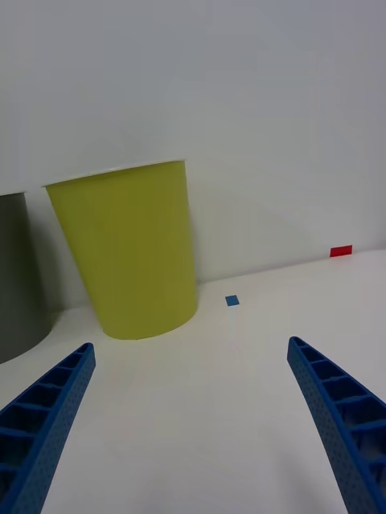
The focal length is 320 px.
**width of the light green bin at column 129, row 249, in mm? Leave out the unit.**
167

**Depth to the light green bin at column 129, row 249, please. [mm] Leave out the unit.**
407

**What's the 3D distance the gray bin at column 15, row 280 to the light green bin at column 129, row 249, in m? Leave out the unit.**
0.182

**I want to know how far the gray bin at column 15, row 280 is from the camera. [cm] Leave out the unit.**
44.8

